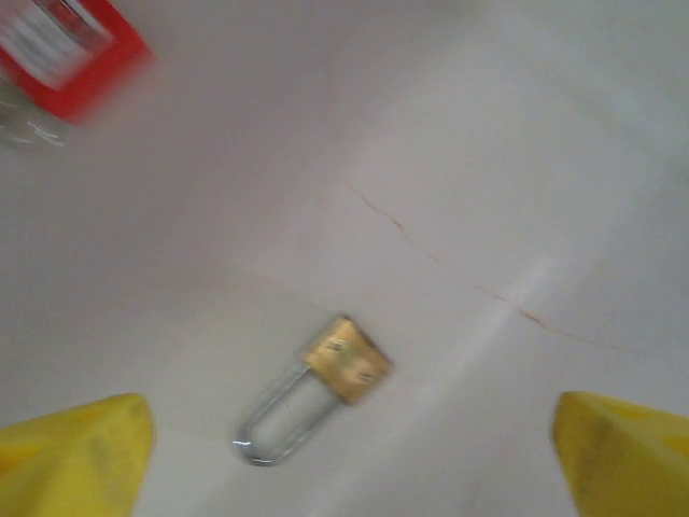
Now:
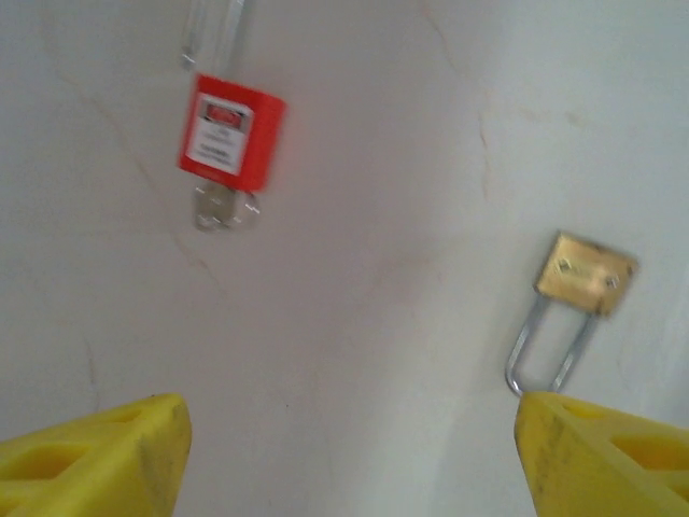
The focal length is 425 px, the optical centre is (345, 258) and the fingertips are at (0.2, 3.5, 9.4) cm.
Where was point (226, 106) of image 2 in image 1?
[76, 6]
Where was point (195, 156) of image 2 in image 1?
[3, 38]
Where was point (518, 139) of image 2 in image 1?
[349, 217]
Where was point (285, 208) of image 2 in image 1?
[93, 156]
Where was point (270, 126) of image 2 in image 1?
[121, 62]
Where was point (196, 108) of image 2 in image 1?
out of view
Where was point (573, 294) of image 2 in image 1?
[331, 374]
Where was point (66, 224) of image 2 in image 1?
out of view
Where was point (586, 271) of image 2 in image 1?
[351, 358]
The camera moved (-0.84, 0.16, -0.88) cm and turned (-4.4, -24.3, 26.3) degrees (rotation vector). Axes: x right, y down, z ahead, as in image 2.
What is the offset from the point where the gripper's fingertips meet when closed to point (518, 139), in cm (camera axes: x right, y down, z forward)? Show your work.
In image 1: (349, 217)
Lens distortion: small, but the point shifts too little to triangulate reliably
Estimated depth ≈ 17.5 cm
Right of the camera = (x - centre x) × depth / focal length = (518 - 345) × 17.5 / 425 = 7.1 cm
Down from the camera = (y - centre y) × depth / focal length = (139 - 258) × 17.5 / 425 = -4.9 cm
Offset = (right, down, depth) - fingertips = (7.1, -4.9, 17.5) - (0.2, 3.5, 9.4) = (6.9, -8.4, 8.1) cm
Between the fingers? no
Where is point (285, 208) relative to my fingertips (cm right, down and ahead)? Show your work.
In image 1: (93, 156)
Lens distortion: small, but the point shifts too little to triangulate reliably
Estimated depth ≈ 21.1 cm
Right of the camera = (x - centre x) × depth / focal length = (285 - 345) × 21.1 / 425 = -3.0 cm
Down from the camera = (y - centre y) × depth / focal length = (208 - 258) × 21.1 / 425 = -2.5 cm
Offset = (right, down, depth) - fingertips = (-3.0, -2.5, 21.1) - (0.2, 3.5, 9.4) = (-3.2, -6.0, 11.7) cm
Between the fingers? no
